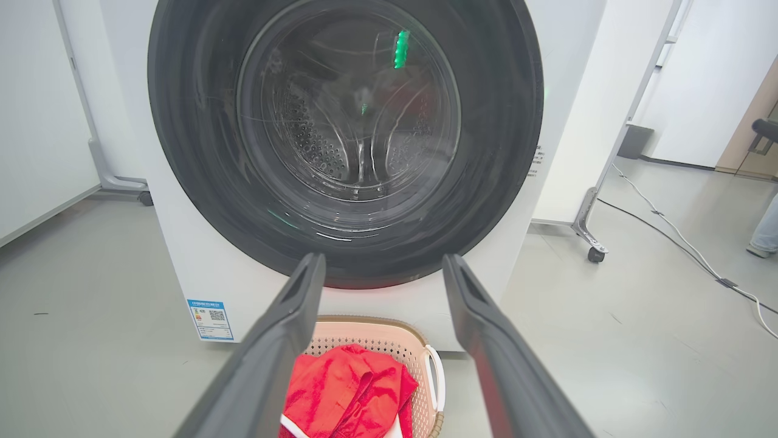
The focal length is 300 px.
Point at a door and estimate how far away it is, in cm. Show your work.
Position in the image: (182, 151)
Opposite edges: (161, 144), (535, 144)
Apparent size = 535 − 161 = 374 px
Physical size ≈ 45.7 cm
Depth = focal length × physical size ÷ apparent size = 300 × 45.7 ÷ 374 = 36.7 cm
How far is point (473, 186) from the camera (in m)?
0.40
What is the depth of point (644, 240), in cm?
124.6
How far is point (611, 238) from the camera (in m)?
1.24
